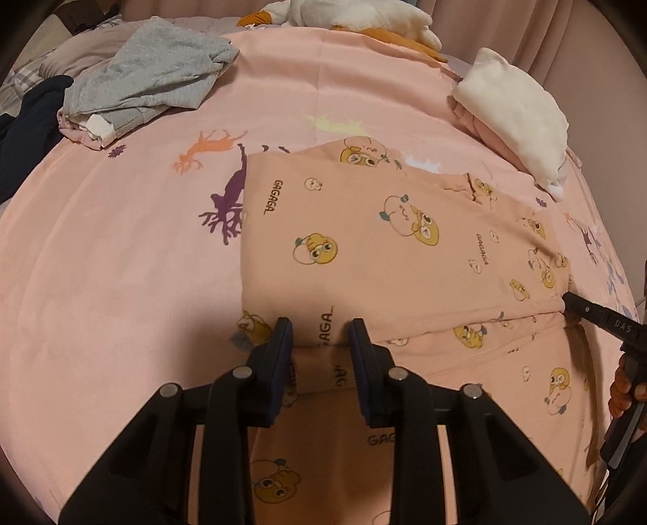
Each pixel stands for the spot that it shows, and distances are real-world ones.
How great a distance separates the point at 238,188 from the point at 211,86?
23.3 cm

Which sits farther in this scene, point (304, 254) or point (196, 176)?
point (196, 176)

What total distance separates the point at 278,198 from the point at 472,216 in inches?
6.79

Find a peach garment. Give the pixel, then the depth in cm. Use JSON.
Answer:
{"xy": [387, 242], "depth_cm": 15.7}

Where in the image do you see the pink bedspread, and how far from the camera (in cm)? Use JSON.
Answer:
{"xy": [121, 263], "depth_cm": 12.2}

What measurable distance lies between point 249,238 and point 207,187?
0.222 feet

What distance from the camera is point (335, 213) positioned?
163 mm

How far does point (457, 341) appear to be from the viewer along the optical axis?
0.421 feet

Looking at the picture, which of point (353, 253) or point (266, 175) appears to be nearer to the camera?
point (353, 253)

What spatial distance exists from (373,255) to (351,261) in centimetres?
1.6

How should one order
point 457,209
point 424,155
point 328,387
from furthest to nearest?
1. point 424,155
2. point 457,209
3. point 328,387

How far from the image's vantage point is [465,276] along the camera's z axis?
0.514ft

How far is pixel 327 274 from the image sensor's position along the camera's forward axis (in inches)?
5.40

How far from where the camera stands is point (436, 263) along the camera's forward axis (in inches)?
6.17

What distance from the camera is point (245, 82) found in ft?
1.012

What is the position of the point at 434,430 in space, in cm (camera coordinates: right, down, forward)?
(3.0, 4.5, 5.0)

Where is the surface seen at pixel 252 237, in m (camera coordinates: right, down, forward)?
(-0.044, -0.016, 0.146)

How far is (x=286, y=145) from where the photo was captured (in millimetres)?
216

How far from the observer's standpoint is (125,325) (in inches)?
4.06
